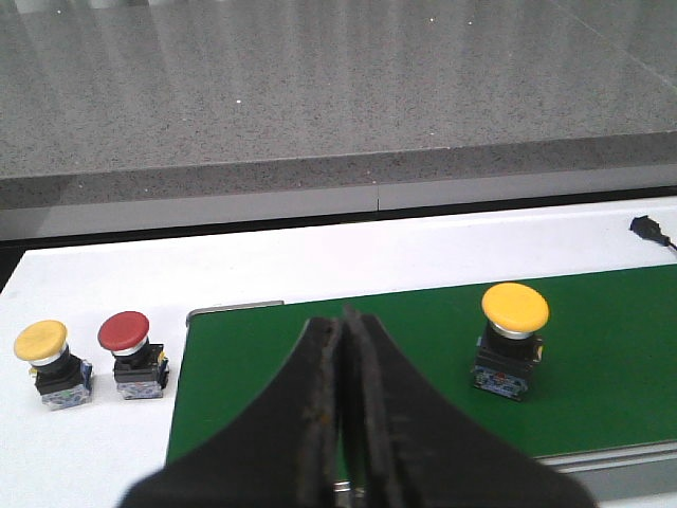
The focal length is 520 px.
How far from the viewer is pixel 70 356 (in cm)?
43.1

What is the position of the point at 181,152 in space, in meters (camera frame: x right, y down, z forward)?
(-0.175, -0.086, 0.577)

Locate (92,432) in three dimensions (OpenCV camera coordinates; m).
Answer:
(-0.201, 0.164, 0.425)

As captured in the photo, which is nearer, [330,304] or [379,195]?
[330,304]

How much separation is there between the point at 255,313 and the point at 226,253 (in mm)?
180

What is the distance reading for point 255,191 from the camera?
0.586m

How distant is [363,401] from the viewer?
84 millimetres

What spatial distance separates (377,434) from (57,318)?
542 mm

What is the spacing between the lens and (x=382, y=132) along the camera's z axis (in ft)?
1.947

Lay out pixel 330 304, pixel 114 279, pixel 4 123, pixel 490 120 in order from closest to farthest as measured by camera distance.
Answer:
1. pixel 330 304
2. pixel 114 279
3. pixel 490 120
4. pixel 4 123

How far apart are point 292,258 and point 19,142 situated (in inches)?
13.79

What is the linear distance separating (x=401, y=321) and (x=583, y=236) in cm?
29.0

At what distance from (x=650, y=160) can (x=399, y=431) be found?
2.090ft

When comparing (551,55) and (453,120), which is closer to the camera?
(453,120)

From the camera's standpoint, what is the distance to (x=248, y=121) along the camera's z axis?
629 mm

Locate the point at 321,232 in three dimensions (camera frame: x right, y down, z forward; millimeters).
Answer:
(-22, 2, 611)

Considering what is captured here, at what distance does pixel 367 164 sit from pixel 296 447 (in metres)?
0.517

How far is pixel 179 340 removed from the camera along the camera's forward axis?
19.51 inches

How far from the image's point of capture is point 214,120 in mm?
636

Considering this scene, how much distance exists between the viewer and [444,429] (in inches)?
2.67

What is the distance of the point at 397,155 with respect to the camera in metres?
0.564

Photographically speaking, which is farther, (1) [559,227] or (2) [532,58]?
(2) [532,58]

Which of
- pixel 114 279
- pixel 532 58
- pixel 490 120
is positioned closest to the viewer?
pixel 114 279
